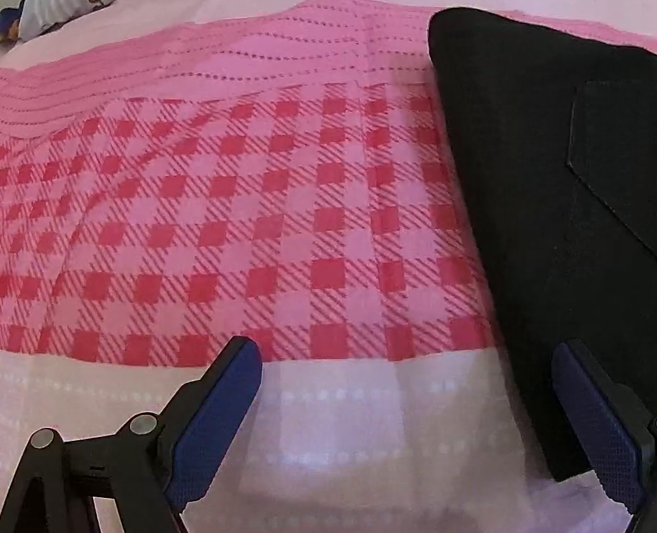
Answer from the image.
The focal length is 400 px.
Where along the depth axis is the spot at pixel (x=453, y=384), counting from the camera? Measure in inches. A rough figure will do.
5 in
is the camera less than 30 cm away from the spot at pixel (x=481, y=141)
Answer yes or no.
yes
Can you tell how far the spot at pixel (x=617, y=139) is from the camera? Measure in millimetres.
144 mm
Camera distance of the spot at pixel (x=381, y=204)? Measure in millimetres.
171 mm
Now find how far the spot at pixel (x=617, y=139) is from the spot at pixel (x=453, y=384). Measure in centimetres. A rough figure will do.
14 cm
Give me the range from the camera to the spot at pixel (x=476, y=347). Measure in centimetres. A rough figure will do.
13 cm
